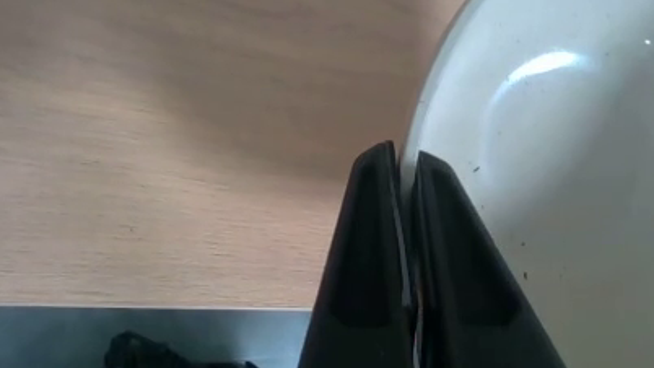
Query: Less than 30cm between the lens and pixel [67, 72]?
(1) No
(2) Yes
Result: 2
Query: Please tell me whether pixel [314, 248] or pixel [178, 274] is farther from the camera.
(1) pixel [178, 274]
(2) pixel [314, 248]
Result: 2
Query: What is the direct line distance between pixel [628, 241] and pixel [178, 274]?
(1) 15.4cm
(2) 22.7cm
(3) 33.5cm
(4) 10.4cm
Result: 1
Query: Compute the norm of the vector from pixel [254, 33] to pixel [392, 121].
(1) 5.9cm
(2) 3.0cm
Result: 1
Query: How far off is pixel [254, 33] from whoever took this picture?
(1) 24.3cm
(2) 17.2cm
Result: 2
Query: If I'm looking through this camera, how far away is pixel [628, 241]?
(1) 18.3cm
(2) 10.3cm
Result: 1
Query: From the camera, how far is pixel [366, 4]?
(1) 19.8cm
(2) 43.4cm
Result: 1
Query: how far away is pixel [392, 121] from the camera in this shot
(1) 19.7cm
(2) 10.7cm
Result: 1
